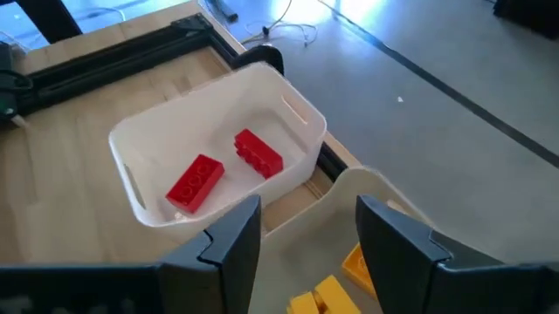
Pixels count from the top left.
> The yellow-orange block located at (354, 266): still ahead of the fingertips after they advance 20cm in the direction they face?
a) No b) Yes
a) No
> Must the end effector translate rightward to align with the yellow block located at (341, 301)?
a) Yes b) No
a) Yes
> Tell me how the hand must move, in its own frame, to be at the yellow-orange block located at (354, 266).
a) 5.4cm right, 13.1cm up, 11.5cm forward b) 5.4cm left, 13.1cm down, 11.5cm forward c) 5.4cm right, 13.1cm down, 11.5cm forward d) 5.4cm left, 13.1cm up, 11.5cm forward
c) 5.4cm right, 13.1cm down, 11.5cm forward
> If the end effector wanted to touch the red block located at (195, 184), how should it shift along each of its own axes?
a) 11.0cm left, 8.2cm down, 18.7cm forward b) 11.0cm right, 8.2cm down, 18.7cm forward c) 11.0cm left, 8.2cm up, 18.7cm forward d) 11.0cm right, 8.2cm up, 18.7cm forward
a) 11.0cm left, 8.2cm down, 18.7cm forward
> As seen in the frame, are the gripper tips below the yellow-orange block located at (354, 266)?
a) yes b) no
b) no
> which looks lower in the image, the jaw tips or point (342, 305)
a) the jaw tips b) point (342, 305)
b) point (342, 305)
